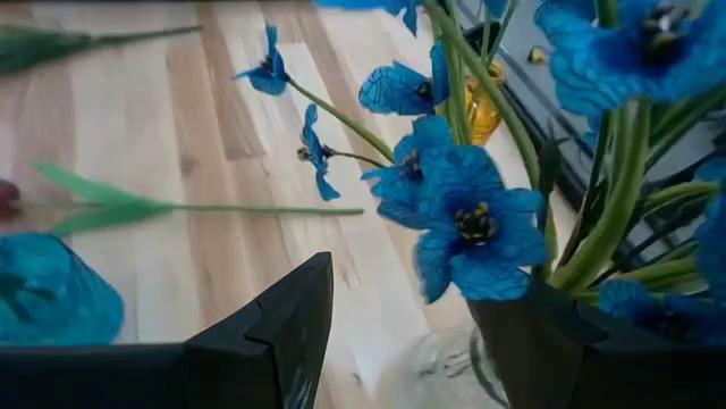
[request] Left or right: where is the maroon bud relative to the jaws?
1) right 2) left
[reply] 2
[request] Before grasping the blue vase, what lateral and vertical alignment move is needed?
1) right: 7 inches, up: 3 inches 2) right: 7 inches, down: 3 inches 3) left: 7 inches, down: 3 inches 4) left: 7 inches, up: 3 inches
[reply] 3
[request] Looking down the gripper's axis, how far ahead of the tips is the blue vase?
1) 2 inches 2) 8 inches 3) 5 inches 4) 3 inches
[reply] 4
[request] How far forward of the tool tip is the maroon bud, along the tool axis?
1) 7 inches 2) 14 inches
[reply] 1
